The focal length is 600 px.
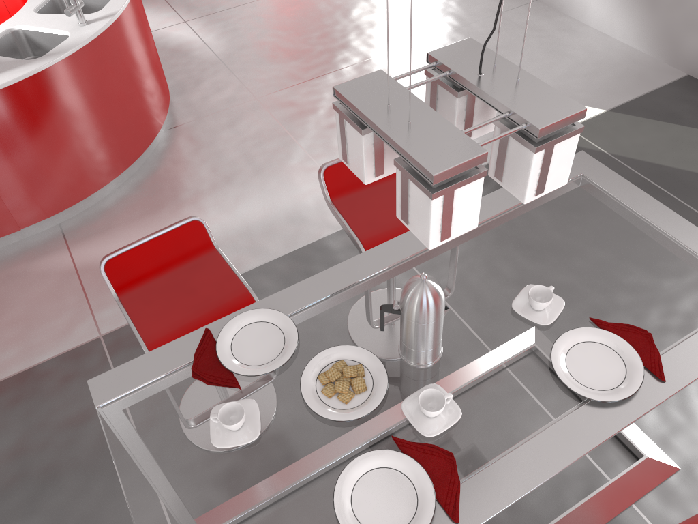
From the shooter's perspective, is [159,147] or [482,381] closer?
[482,381]

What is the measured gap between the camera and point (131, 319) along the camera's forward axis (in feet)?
6.58

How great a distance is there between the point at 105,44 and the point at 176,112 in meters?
0.97

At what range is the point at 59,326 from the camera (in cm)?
296

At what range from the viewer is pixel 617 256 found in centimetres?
172

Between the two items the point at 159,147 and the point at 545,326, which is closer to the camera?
the point at 545,326

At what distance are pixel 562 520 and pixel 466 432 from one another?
3.47ft

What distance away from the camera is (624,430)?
2371mm

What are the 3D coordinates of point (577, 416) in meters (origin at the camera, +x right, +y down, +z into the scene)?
(0.52, 0.36, 1.39)

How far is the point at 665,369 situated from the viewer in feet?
4.79

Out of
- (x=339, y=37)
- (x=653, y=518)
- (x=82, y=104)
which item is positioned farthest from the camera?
(x=339, y=37)

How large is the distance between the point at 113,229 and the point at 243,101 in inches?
55.3

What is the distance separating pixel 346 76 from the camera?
4.43m

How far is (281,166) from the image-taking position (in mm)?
3738

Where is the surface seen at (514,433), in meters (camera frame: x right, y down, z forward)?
(0.38, 0.39, 1.37)

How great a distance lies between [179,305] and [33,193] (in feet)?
5.70

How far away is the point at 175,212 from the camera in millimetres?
3496

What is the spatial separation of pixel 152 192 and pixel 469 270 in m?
2.49

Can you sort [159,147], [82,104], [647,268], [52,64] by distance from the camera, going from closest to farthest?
[647,268] < [52,64] < [82,104] < [159,147]

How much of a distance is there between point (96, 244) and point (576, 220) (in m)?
2.58

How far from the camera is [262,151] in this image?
152 inches

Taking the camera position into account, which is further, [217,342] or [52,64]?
[52,64]

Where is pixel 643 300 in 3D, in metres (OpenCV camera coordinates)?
(0.78, 0.10, 1.61)
